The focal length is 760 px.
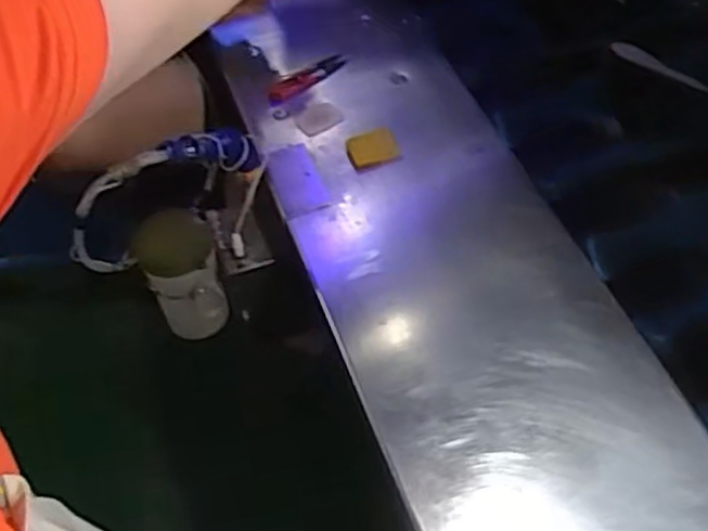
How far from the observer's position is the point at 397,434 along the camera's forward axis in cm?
60.4

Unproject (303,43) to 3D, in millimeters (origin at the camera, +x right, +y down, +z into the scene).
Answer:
(-58, -258, 866)

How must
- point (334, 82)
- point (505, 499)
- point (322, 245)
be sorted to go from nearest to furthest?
point (505, 499), point (322, 245), point (334, 82)

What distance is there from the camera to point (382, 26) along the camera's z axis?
89.5 cm

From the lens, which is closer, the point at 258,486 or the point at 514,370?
the point at 514,370

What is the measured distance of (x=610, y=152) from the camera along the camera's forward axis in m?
0.846

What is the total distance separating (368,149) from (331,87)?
11.2 cm

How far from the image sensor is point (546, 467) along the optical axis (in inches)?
23.14

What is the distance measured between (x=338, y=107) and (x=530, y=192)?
22.2 centimetres

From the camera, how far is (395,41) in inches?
34.99

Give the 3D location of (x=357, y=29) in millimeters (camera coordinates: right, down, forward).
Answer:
(5, -279, 880)

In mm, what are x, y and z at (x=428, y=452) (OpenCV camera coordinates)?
(58, 141, 597)

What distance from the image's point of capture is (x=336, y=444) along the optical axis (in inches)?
43.60

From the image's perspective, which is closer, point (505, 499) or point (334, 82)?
point (505, 499)

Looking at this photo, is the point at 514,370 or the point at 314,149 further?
the point at 314,149

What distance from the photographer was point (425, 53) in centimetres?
89.0

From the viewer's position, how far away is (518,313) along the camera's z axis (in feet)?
2.186

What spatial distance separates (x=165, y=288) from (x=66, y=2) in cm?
55.4

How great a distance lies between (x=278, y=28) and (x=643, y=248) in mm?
469

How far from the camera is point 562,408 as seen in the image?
613mm

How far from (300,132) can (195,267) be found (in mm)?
177

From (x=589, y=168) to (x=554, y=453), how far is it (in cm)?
35.2

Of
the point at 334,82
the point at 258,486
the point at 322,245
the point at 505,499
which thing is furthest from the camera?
the point at 258,486
